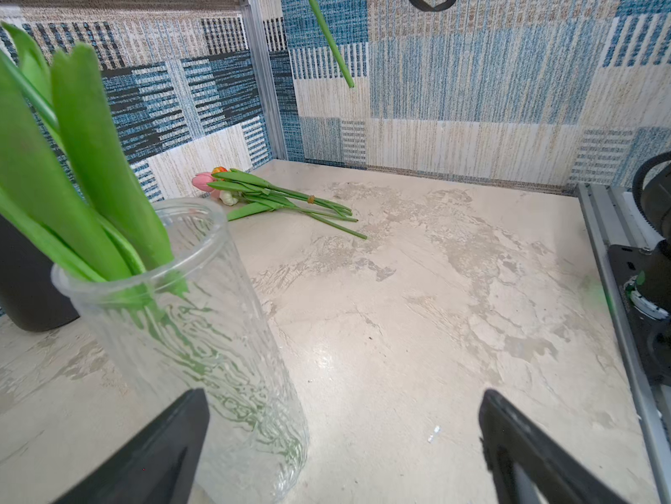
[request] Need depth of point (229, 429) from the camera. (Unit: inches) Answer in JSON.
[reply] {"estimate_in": 6.2}
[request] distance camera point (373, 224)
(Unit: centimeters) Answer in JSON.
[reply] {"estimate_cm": 49.5}
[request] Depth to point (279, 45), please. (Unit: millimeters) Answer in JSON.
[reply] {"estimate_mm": 684}
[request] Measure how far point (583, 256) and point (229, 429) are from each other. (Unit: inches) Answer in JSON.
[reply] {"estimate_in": 18.2}
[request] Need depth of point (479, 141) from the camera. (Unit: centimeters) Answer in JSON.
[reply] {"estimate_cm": 57.7}
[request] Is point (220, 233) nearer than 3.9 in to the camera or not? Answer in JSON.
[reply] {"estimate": false}
